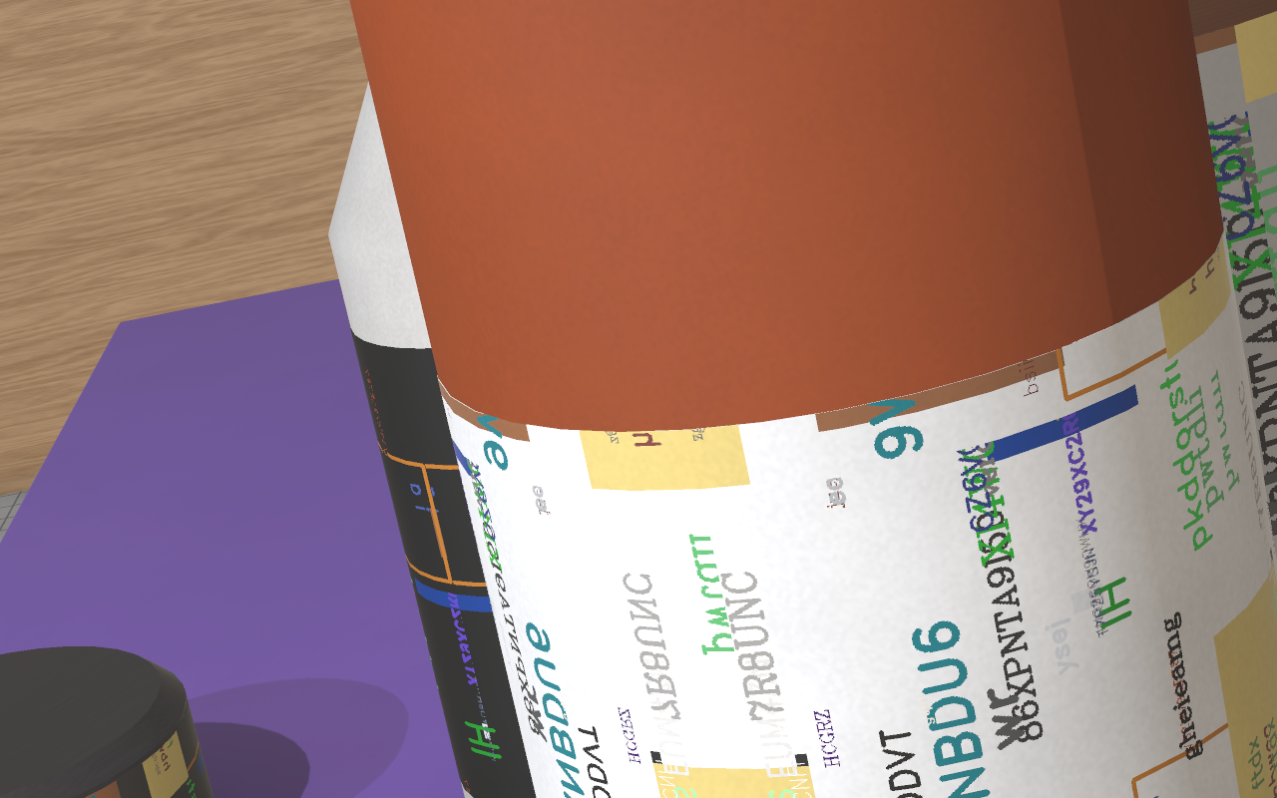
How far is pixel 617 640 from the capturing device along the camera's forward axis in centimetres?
34.4

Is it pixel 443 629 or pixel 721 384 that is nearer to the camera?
pixel 721 384

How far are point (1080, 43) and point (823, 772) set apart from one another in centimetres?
7.8

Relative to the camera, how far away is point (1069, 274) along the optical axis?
328 mm

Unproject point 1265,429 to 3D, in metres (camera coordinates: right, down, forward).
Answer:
(0.087, 0.004, 0.459)

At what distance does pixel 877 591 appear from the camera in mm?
331

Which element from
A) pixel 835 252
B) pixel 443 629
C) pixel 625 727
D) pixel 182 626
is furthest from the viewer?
pixel 182 626

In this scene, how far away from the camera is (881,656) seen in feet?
1.09

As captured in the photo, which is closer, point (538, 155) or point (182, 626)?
point (538, 155)

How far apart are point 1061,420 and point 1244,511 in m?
0.03

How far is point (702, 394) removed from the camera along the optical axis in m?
0.33

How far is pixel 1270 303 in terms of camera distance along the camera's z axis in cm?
45.5

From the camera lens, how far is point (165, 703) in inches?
24.71

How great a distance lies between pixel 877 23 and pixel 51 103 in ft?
9.12

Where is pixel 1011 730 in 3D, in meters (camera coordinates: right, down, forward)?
(0.038, 0.034, 0.337)

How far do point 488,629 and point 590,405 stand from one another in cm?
25.0

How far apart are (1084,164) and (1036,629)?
1.86 inches

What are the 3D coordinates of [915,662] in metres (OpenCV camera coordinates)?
(0.028, 0.027, 0.333)

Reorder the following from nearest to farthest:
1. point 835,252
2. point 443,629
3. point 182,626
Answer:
1. point 835,252
2. point 443,629
3. point 182,626

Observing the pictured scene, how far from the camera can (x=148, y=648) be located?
2.484ft

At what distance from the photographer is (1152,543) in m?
0.34

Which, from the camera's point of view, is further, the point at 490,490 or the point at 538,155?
the point at 490,490

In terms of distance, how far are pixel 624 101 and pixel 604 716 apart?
70 millimetres
